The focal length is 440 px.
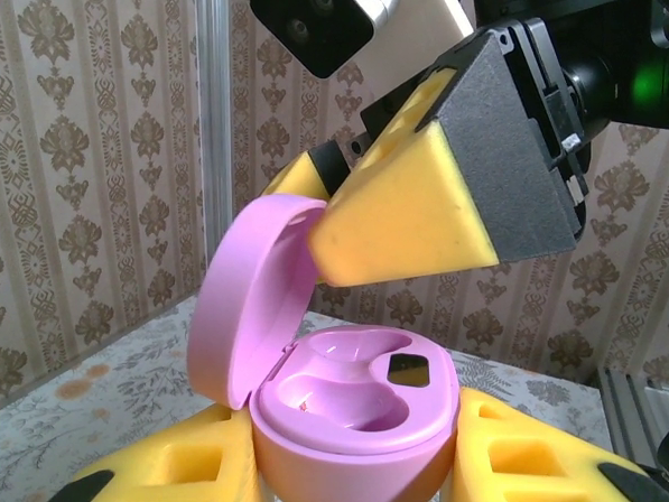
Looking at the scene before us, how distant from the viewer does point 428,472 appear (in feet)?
0.235

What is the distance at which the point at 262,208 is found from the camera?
86mm

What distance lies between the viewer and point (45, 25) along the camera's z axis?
53.4 centimetres

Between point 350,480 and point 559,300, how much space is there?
0.709m

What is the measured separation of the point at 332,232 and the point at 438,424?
0.045 meters

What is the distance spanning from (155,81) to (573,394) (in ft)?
2.619

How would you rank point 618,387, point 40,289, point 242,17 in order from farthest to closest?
point 242,17 > point 618,387 > point 40,289

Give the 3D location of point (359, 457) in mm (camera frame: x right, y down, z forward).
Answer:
(4, 33, 68)

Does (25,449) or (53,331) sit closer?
(25,449)

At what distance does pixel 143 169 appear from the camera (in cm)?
71.5

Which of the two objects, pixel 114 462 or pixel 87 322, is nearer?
pixel 114 462

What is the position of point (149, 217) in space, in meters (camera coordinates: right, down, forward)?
(-0.314, -0.056, 0.748)

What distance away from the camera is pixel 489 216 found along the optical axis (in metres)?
0.097

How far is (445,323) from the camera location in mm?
774

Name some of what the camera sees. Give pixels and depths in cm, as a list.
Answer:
- lid (247, 308): 7.7 cm

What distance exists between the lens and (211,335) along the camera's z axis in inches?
2.98

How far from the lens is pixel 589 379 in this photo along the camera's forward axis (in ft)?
2.295

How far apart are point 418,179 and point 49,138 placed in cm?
62.3
